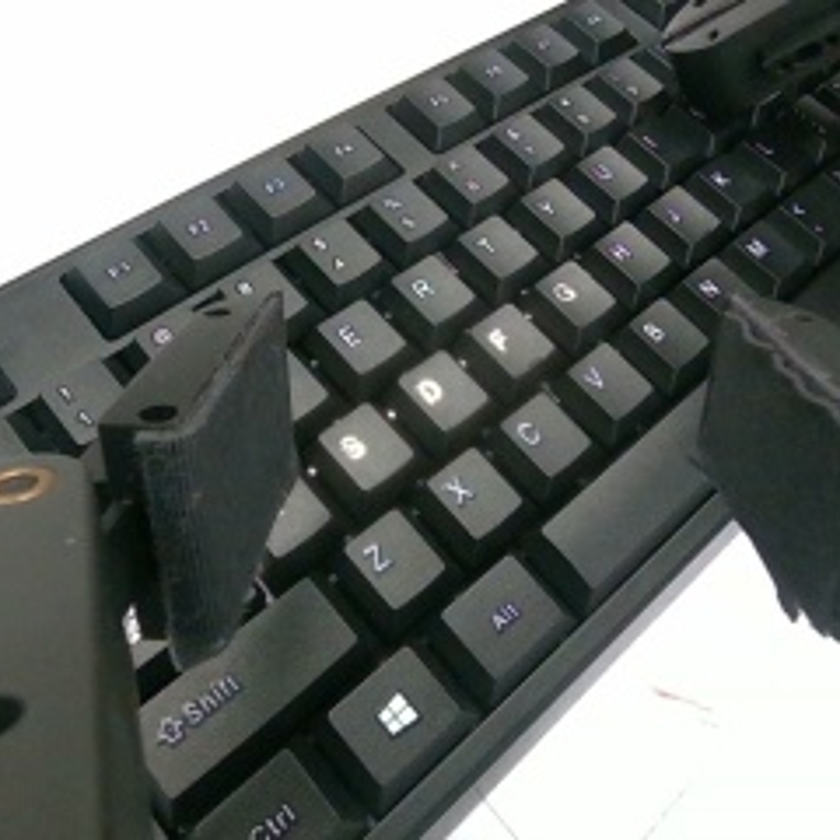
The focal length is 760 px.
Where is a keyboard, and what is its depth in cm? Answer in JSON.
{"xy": [505, 229], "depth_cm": 16.6}
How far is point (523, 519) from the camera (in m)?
0.139
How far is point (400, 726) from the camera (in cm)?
11.9
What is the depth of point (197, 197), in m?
0.159
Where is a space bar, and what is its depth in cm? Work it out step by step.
Location: (631, 509)
Edge pixels: (611, 469), (670, 533)
Size in the image = √((670 − 611)² + (533 − 469)²) = 87 px
True size ≈ 1.6 cm
Distance from the camera = focal length × true size / size in the image = 760 × 1.6 / 87 = 14.0 cm
